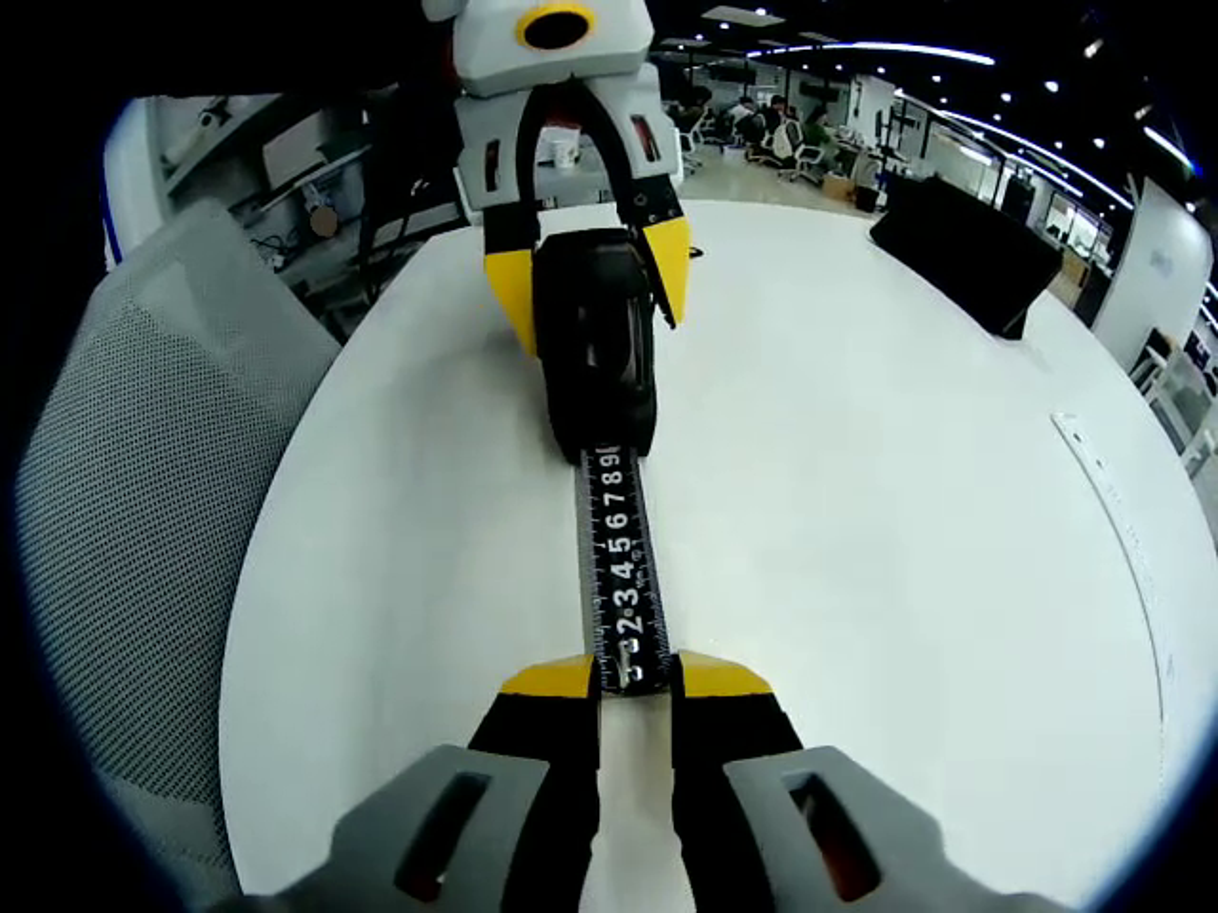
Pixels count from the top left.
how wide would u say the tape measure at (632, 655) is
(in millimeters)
25 millimeters, roughly.
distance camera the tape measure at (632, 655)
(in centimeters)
Roughly 11.7 centimeters.
